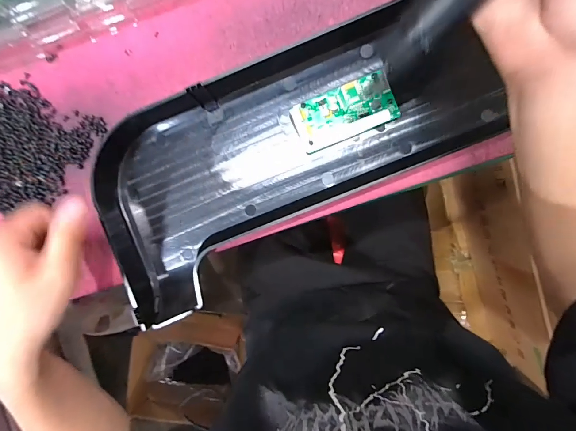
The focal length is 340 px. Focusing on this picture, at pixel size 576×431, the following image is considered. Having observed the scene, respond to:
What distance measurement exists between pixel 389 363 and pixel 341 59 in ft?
1.048

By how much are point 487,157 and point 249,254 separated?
1.219 ft

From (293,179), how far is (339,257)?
359 mm

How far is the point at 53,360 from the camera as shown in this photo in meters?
0.265

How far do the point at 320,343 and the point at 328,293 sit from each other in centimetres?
9.0

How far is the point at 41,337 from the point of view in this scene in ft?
0.794

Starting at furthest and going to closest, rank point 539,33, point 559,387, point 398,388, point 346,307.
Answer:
point 346,307 > point 398,388 > point 559,387 > point 539,33

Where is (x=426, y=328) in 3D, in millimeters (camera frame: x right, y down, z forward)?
(170, 139, 413)

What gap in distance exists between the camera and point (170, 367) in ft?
3.165

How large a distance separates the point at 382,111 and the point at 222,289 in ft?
3.165

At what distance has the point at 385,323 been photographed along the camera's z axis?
433 mm

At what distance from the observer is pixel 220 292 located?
1.156 meters

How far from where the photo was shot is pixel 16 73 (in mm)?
344

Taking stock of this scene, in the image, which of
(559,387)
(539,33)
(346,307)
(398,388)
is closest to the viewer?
(539,33)

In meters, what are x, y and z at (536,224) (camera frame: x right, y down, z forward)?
(0.192, 0.007, 0.260)

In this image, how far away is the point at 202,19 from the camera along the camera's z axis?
33.8cm

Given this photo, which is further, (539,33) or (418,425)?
(418,425)

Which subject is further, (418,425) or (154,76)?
(154,76)

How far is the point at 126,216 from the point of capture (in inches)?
13.40

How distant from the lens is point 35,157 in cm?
34.2

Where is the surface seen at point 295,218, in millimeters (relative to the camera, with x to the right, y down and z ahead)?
(7, 3, 335)

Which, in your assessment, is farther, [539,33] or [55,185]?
[55,185]

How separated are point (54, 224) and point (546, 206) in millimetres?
361
